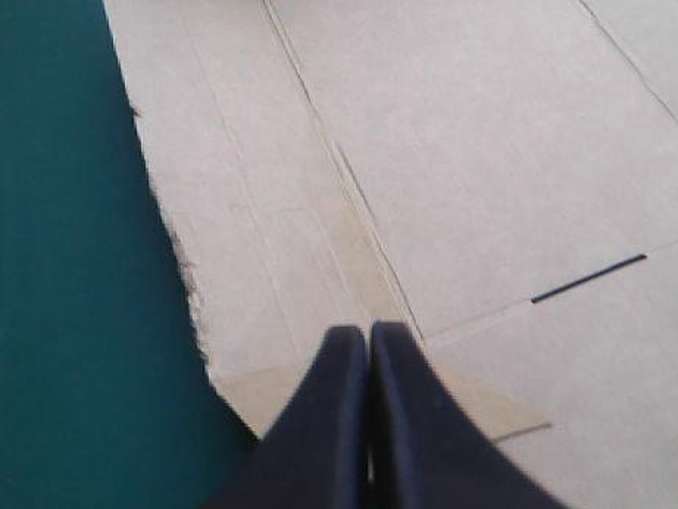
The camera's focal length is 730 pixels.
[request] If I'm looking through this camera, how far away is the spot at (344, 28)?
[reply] 41.1 cm.
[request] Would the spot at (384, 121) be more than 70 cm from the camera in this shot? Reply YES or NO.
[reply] NO.
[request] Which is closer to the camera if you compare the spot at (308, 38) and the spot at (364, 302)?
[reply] The spot at (364, 302).
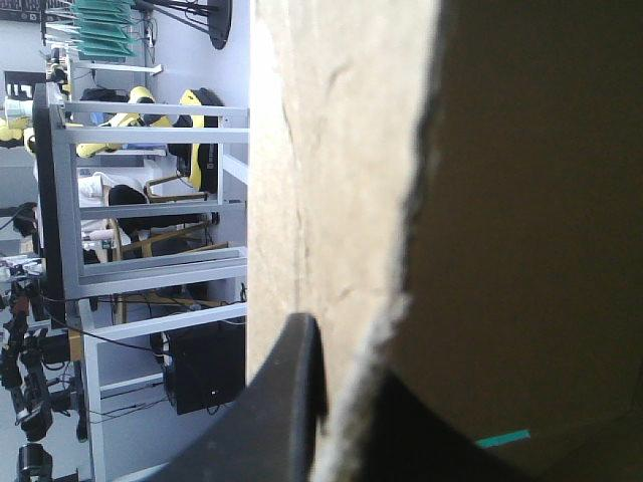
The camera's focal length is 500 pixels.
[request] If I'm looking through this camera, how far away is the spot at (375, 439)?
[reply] 6.7 cm.
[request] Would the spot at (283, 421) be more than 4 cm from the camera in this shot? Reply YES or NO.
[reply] YES.
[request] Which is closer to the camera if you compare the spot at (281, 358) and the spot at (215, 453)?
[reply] The spot at (215, 453).
